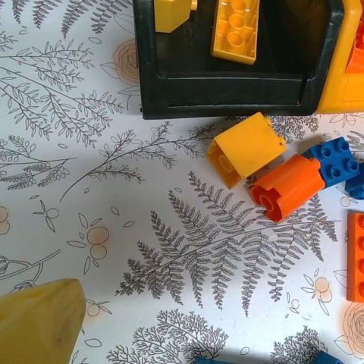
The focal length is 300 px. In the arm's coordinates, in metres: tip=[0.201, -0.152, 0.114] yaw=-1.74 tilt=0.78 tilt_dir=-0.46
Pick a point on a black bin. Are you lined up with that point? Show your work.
Black bin: at (229, 94)
Spot straight below the gripper: (186, 280)
Offset right in the picture ≈ 0.020 m
Offset up in the picture ≈ 0.114 m
Picture right, in the arm's axes = (cos(yaw), sin(yaw)) = (cos(-1.74), sin(-1.74)) = (-0.168, -0.986)
Picture up, in the arm's axes = (-sin(yaw), cos(yaw)) = (0.986, -0.168)
Move = offset right × picture right + offset up × picture up = 0.020 × (-0.168, -0.986) + 0.114 × (0.986, -0.168) = (0.109, -0.039) m
New position = tip + move = (0.201, -0.152) + (0.109, -0.039) = (0.310, -0.191) m
Length of the move = √(0.109² + (-0.039)²) = 0.116 m
Lined up (within 0.02 m)? 0.116 ≥ 0.02, so no
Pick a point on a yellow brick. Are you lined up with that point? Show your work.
Yellow brick: at (245, 148)
Spot straight below the gripper: (186, 280)
Offset right in the picture ≈ 0.031 m
Offset up in the picture ≈ 0.080 m
Picture right, in the arm's axes = (cos(yaw), sin(yaw)) = (cos(-1.74), sin(-1.74)) = (-0.168, -0.986)
Picture up, in the arm's axes = (-sin(yaw), cos(yaw)) = (0.986, -0.168)
Move = offset right × picture right + offset up × picture up = 0.031 × (-0.168, -0.986) + 0.080 × (0.986, -0.168) = (0.074, -0.044) m
New position = tip + move = (0.201, -0.152) + (0.074, -0.044) = (0.275, -0.196) m
Length of the move = √(0.074² + (-0.044)²) = 0.086 m
Lined up (within 0.02 m)? 0.086 ≥ 0.02, so no
